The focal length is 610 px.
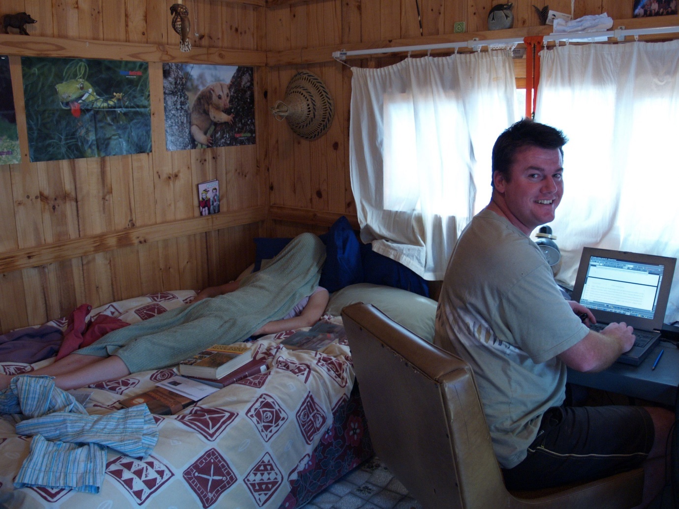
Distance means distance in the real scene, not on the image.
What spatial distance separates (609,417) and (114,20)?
9.03ft

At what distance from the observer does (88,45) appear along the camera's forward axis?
282 centimetres

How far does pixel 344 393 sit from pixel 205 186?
1.71 m

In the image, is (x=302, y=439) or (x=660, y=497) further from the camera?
(x=302, y=439)

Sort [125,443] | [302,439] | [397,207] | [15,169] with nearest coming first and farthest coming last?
[125,443]
[302,439]
[15,169]
[397,207]

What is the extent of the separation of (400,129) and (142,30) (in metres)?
1.40

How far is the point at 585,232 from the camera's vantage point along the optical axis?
2.58m

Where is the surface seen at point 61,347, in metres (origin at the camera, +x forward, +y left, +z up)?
(2.57, 1.17, -0.39)

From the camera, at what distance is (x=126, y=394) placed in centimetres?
220

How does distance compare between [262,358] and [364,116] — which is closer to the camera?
[262,358]

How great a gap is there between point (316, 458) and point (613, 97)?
1827mm

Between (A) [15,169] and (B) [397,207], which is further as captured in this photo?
(B) [397,207]

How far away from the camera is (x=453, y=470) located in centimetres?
135

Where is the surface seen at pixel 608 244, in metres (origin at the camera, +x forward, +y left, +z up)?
(2.55, -1.12, 0.04)

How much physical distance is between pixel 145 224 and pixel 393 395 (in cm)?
213

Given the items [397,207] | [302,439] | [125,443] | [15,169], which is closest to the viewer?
[125,443]

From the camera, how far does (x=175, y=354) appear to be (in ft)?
8.20

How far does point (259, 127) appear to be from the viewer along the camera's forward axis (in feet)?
12.5

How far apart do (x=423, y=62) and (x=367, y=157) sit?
566 mm

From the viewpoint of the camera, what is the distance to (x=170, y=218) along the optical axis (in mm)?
3369

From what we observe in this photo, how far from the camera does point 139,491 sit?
1651mm

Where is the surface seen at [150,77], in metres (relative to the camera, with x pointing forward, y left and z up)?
(3.13, 0.97, 0.91)

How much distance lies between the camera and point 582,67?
2.47m
